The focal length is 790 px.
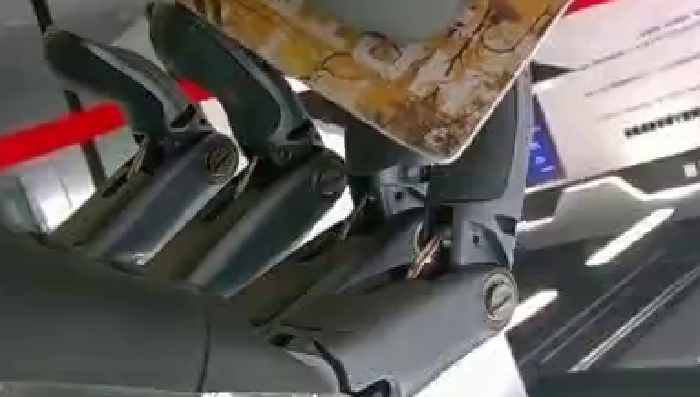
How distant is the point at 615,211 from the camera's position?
819.0cm

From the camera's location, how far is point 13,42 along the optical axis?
3.650 metres

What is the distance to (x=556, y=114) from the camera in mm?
8417

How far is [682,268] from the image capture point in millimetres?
6837

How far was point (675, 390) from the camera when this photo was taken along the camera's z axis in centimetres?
394.9

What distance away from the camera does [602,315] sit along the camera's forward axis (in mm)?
6398

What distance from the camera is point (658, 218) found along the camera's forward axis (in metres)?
7.815

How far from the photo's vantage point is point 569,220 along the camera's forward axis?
848.1cm
